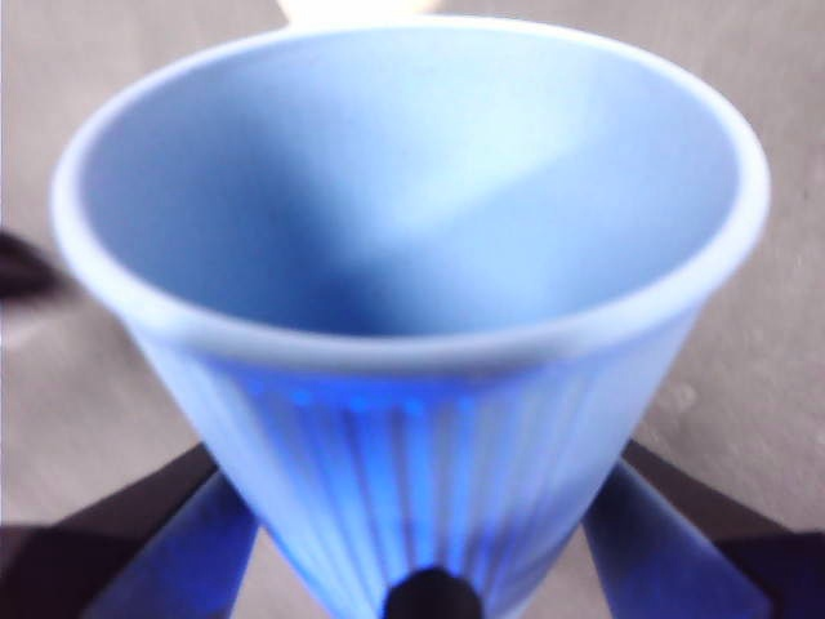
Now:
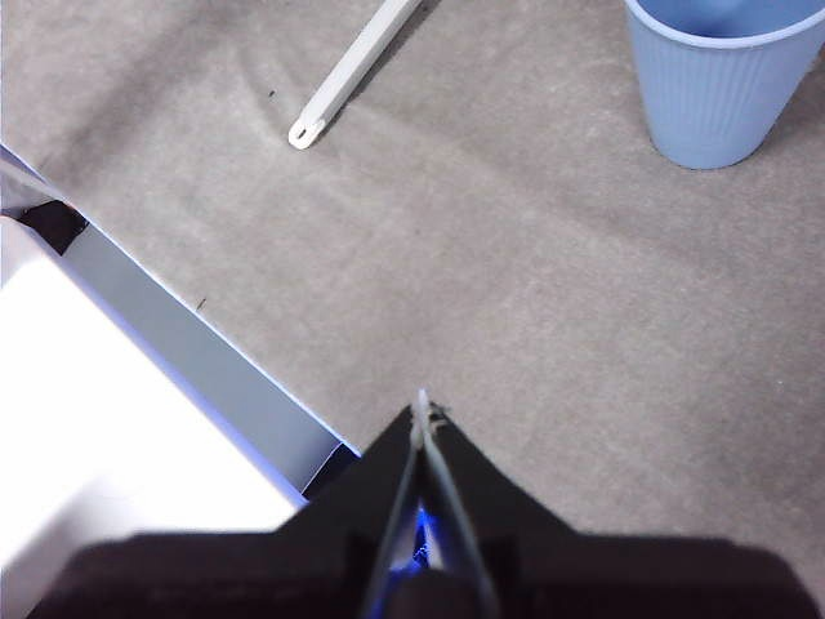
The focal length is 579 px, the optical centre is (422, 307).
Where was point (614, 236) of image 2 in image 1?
hidden
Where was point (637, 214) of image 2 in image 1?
hidden
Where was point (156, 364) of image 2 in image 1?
out of view
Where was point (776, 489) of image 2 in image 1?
out of view
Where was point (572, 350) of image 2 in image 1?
out of view
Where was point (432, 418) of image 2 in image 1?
on the gripper
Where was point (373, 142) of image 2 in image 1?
hidden
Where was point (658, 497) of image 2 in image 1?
out of view
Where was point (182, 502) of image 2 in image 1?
out of view
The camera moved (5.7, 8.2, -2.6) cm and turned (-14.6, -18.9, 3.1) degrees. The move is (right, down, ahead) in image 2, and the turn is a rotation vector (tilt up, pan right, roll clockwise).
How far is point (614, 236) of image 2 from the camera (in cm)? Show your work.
Match in image 1: hidden, so can't triangulate
Depth: about 30.1 cm
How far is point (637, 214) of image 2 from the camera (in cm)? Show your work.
Match in image 1: hidden, so can't triangulate
Depth: about 30.1 cm
